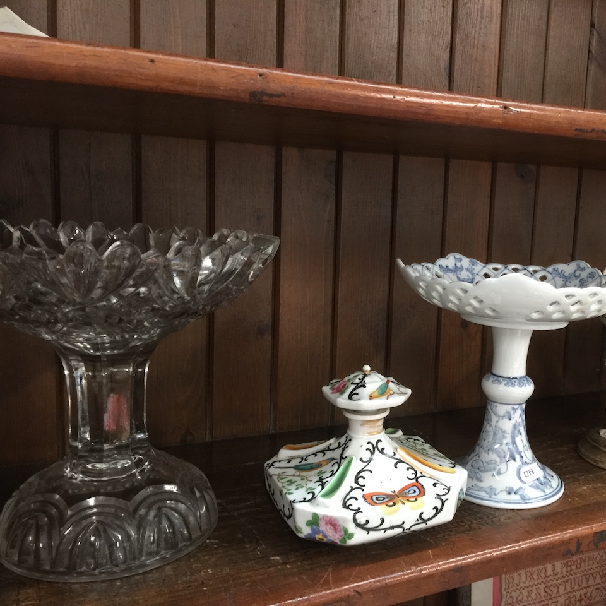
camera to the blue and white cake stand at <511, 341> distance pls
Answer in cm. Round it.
80 centimetres.
